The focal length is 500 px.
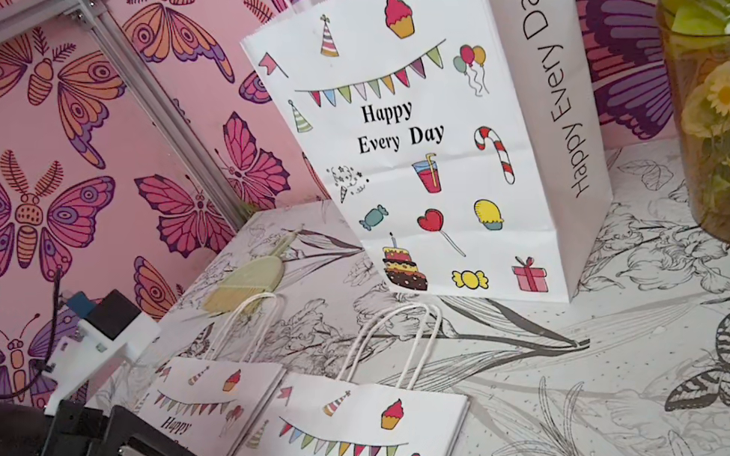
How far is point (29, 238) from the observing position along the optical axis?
2.521 feet

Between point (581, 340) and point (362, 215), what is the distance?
231 mm

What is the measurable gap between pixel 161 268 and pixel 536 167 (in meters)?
0.715

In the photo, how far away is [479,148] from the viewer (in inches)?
15.12

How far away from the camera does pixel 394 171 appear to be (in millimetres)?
446

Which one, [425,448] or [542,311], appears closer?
[425,448]

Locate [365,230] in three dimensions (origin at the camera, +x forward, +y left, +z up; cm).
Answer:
(51.1, -0.4, -0.5)

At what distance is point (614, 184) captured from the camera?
0.512 metres

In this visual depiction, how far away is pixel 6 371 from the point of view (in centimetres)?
72.1

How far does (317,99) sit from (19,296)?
55.8 centimetres

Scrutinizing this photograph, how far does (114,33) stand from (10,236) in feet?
1.070

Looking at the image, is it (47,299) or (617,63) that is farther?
(47,299)

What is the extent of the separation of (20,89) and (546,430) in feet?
2.645

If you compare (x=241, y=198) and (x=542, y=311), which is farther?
(x=241, y=198)

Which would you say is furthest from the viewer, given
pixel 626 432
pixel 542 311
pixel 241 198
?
pixel 241 198

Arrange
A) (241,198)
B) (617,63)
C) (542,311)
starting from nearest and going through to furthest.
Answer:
(542,311) < (617,63) < (241,198)

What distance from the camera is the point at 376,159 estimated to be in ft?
1.473

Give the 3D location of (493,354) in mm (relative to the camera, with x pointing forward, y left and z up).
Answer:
(414, -112, -102)

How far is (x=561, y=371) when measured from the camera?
36.5cm

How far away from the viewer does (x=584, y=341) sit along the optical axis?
0.376 metres

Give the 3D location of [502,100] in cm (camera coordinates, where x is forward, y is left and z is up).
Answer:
(34.9, -9.6, 7.9)

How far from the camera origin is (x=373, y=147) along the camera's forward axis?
44.3cm

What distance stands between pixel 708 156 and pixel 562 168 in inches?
4.45
